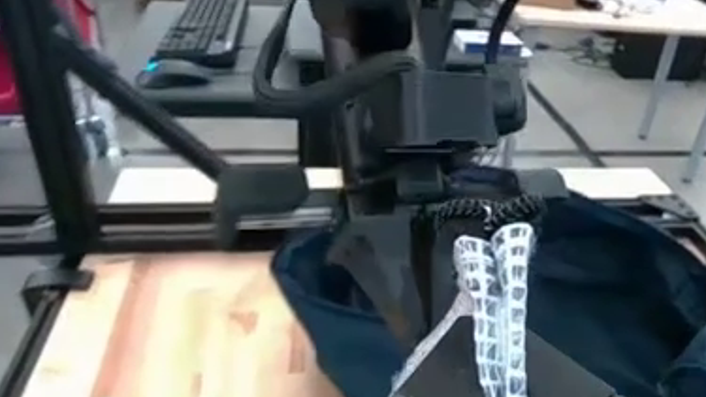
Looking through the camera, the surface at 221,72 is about 48in away.
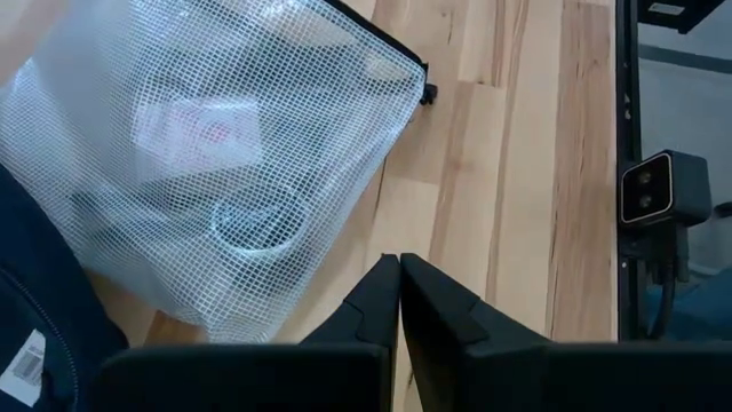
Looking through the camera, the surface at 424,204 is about 11in away.
